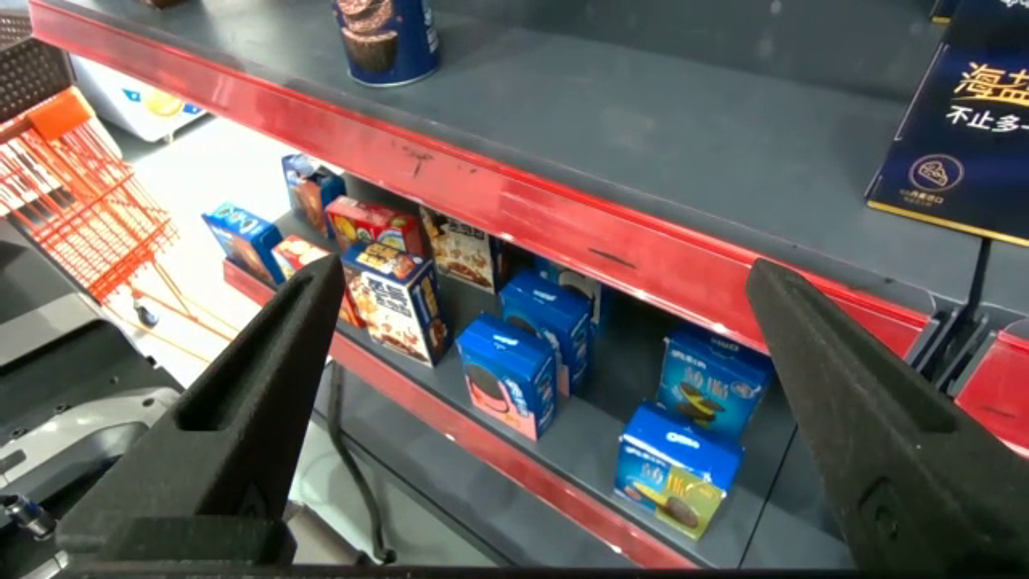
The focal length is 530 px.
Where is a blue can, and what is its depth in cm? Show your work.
Position in the image: (391, 41)
Endpoints: (344, 43), (438, 43)
Size in the image = 438 − 344 = 94 px
Real size ≈ 6.2 cm
Depth = focal length × real size / size in the image = 530 × 6.2 / 94 = 35.0 cm
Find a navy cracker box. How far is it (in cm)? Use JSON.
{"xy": [952, 179], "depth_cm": 21.0}
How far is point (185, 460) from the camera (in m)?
0.07
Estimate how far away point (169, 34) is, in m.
0.47
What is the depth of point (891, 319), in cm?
20.5
